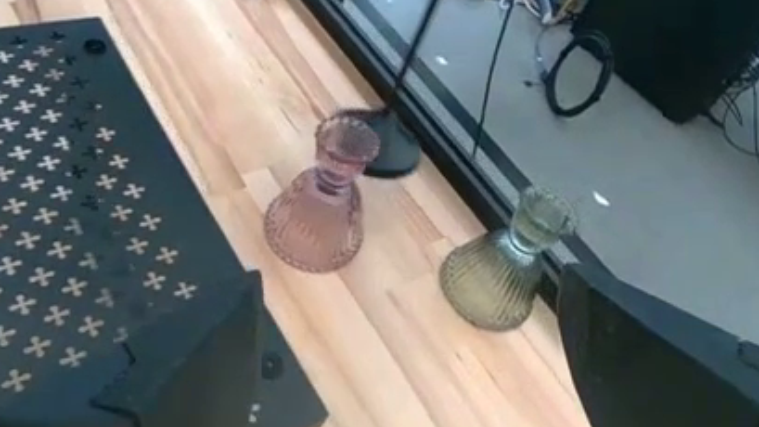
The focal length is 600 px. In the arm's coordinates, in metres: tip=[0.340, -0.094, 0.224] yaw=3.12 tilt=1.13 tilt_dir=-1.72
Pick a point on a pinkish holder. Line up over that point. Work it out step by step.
Pinkish holder: pixel (312, 207)
Spot straight below the gripper: below the image
Error right in the image ~ 0.013 m
Error up in the image ~ 0.197 m
Image right, in the arm's axes = (cos(yaw), sin(yaw)) = (cos(3.12), sin(3.12)) = (-1.000, 0.022)
Image up, in the arm's axes = (-sin(yaw), cos(yaw)) = (-0.022, -1.000)
Move = error right * image right + error up * image up = 0.013 * (-1.000, 0.022) + 0.197 * (-0.022, -1.000) = (-0.017, -0.197) m
New position = tip + move = (0.340, -0.094) + (-0.017, -0.197) = (0.323, -0.291) m
Distance to move = sqrt((-0.017)**2 + (-0.197)**2) = 0.198 m
Lined up already (within 0.02 m)? 0.198 >= 0.02, so no
